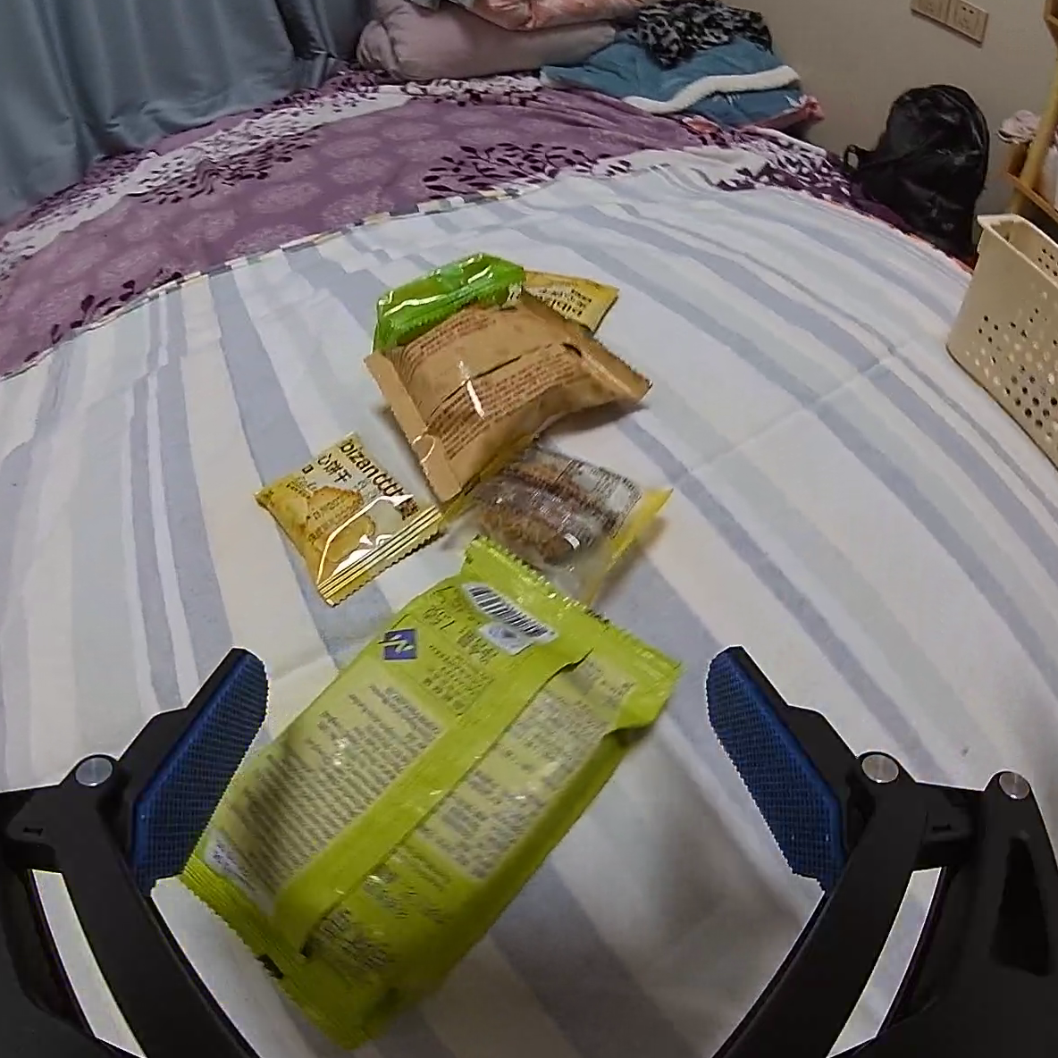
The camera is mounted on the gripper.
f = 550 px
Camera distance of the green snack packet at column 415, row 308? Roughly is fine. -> 23 cm.
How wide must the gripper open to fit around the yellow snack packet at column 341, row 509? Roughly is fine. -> Just about 5 cm.
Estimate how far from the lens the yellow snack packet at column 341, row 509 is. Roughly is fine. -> 21 cm or so.
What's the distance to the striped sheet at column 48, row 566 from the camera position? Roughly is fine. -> Around 21 cm.
